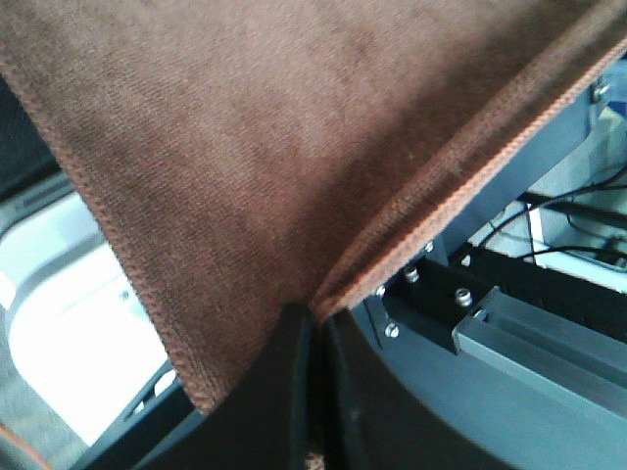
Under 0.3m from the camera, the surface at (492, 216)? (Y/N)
N
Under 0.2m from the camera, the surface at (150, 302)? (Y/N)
Y
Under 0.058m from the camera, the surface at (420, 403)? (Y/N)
N
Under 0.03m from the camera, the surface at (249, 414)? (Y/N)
N
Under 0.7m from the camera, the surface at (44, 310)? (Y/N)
Y
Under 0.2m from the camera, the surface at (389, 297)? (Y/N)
N
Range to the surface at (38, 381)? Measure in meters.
0.461
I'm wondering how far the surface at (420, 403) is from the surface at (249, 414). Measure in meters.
0.027
